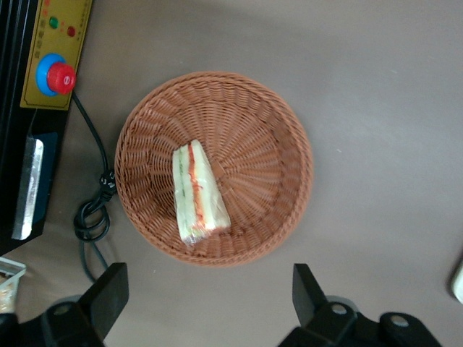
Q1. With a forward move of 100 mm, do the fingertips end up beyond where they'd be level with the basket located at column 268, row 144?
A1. no

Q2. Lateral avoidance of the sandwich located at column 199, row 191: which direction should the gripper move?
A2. right

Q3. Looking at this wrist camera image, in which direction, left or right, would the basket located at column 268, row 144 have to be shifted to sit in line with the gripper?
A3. left

